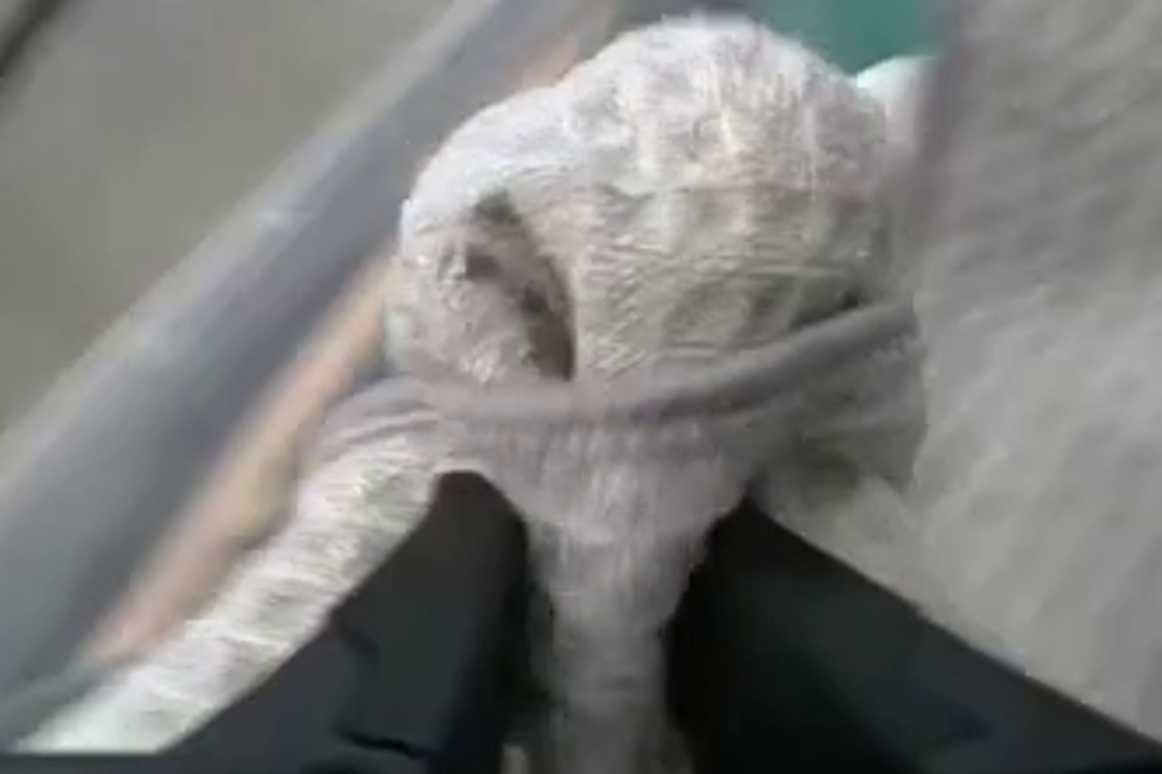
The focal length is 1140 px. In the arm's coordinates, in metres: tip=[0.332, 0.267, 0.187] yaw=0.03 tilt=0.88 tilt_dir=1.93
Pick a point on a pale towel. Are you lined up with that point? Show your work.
Pale towel: pixel (624, 520)
Going straight down, the gripper lands at: (580, 532)
Offset right in the image ≈ 0.009 m
Offset up in the image ≈ -0.005 m
Image right, in the arm's axes = (cos(yaw), sin(yaw)) = (cos(0.03), sin(0.03)) = (1.000, 0.030)
Image up, in the arm's axes = (-sin(yaw), cos(yaw)) = (-0.030, 1.000)
Move = offset right × image right + offset up × image up = 0.009 × (1.000, 0.030) + (-0.005) × (-0.030, 1.000) = (0.009, -0.005) m
Goal = tip + move = (0.332, 0.267) + (0.009, -0.005) = (0.341, 0.262) m
Length of the move = √(0.009² + (-0.005)²) = 0.010 m
Lined up (within 0.02 m)? 0.010 < 0.02, so yes
